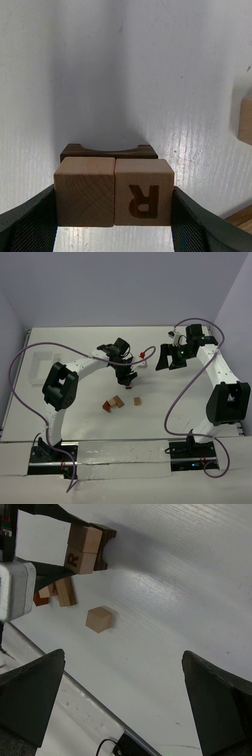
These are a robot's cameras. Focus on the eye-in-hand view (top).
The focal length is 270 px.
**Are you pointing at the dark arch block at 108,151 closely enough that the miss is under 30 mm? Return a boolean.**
True

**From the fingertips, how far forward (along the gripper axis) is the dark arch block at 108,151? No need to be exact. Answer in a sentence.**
The along-axis distance from the fingertips to the dark arch block at 108,151 works out to 4 cm.

